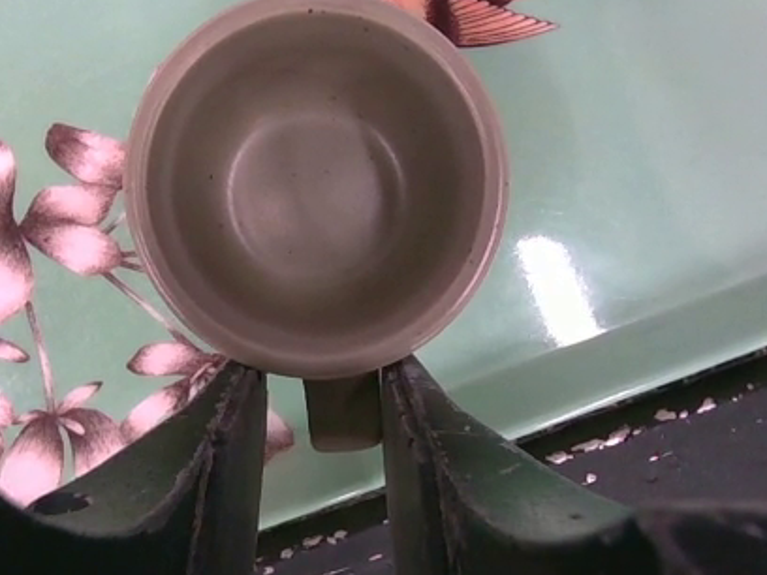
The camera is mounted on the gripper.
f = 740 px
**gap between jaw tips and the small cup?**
Looks like 37 millimetres.

